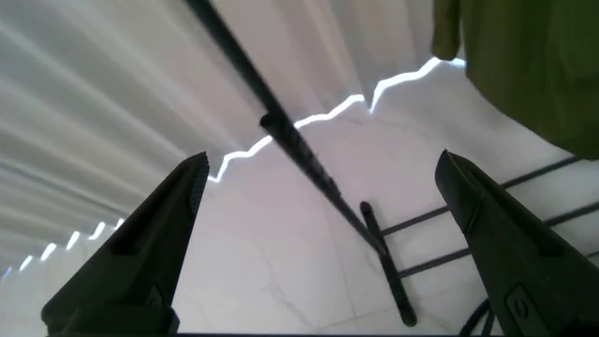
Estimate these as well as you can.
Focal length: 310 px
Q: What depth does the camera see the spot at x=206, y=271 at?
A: 126.5 cm
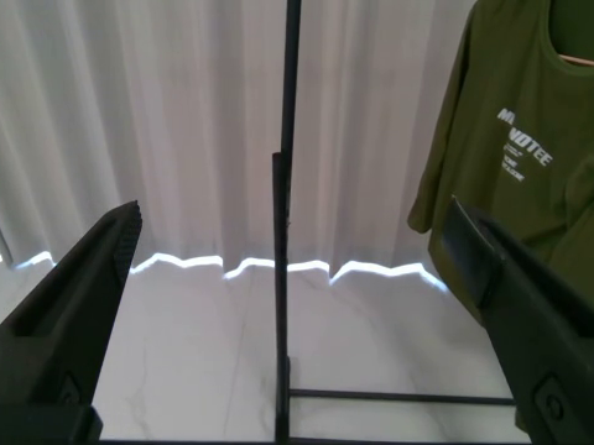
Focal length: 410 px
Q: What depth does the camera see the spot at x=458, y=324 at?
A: 140.5 cm
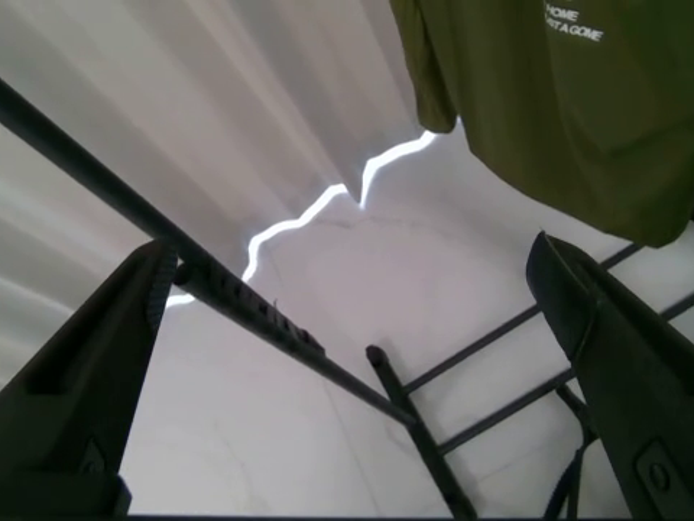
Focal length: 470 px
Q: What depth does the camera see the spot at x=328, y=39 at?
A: 105.2 cm
